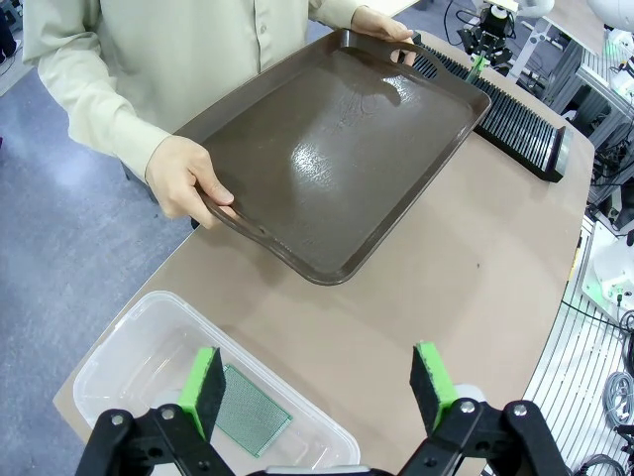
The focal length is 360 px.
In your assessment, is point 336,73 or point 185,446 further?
point 336,73

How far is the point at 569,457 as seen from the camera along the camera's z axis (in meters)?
0.548

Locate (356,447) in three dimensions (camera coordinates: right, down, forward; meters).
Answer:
(0.043, 0.227, 0.352)

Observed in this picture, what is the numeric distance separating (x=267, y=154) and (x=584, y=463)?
931 millimetres

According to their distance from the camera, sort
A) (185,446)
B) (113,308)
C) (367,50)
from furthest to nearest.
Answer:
(113,308) > (367,50) > (185,446)

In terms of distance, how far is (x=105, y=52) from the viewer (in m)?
0.424

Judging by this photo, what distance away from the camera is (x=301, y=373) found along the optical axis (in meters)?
0.477

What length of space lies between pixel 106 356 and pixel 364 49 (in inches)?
24.29

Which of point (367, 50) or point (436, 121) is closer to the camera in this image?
point (436, 121)

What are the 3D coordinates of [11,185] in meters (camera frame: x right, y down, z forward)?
(-1.734, -0.323, 1.476)

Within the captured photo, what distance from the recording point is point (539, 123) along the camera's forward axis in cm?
70.2

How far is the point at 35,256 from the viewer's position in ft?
4.401

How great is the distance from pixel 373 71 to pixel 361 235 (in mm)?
303

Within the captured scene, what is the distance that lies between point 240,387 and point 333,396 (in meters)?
0.130

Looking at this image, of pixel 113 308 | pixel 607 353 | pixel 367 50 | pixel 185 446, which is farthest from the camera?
pixel 113 308

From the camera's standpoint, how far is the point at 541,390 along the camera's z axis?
613 millimetres

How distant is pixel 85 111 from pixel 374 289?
48.3cm

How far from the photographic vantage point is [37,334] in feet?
3.951

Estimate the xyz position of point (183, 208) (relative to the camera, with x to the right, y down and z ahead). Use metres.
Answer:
(-0.144, -0.037, 0.369)

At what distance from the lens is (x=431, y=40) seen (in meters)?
0.812

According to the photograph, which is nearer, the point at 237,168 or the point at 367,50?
the point at 237,168

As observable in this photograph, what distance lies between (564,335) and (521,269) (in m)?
0.271

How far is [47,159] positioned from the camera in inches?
61.31
